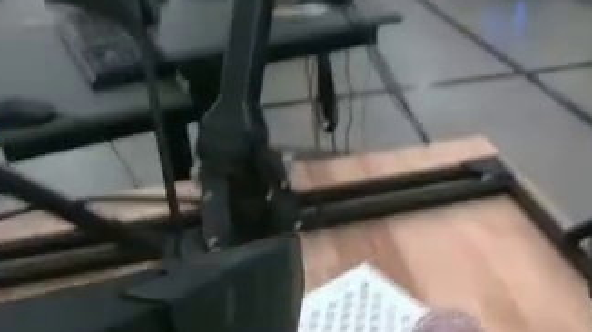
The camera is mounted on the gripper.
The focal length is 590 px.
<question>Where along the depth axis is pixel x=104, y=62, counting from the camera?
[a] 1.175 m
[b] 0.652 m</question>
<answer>a</answer>
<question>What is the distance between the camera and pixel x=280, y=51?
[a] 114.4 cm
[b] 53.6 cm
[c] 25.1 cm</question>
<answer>a</answer>
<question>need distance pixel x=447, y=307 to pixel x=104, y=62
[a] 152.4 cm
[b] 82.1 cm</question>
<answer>b</answer>
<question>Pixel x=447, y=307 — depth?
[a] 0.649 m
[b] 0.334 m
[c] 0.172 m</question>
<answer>a</answer>
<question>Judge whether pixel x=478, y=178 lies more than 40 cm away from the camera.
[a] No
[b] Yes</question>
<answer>b</answer>
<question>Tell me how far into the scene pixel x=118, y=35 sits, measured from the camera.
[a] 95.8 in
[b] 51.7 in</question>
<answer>b</answer>
